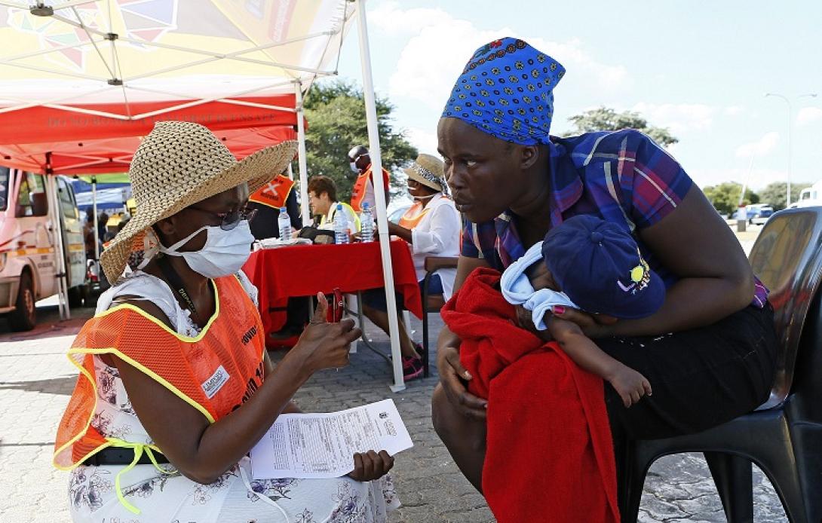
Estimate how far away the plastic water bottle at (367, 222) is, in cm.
525.0
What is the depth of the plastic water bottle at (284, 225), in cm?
591.4
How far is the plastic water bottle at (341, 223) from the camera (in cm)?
529.3
